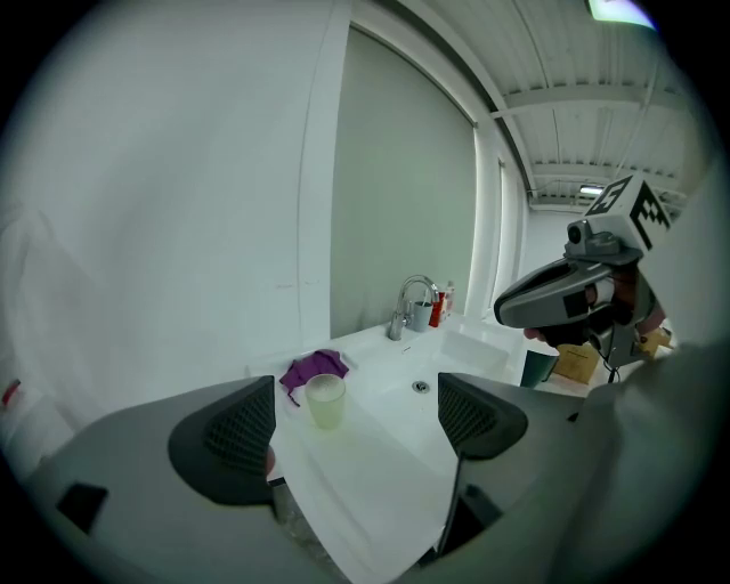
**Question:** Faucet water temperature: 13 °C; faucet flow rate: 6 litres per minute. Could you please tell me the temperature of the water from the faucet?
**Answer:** 13 °C

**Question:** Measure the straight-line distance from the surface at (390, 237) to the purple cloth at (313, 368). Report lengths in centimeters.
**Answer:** roughly 68.5 cm

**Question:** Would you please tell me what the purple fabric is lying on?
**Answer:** The white sink's surface.

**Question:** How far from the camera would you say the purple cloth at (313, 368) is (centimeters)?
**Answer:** It's about 44.1 cm away.

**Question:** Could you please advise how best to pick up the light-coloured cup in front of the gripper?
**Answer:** Grip its sides gently, keeping it upright.

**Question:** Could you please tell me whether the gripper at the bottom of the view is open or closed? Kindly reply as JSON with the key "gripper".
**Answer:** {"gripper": "open"}

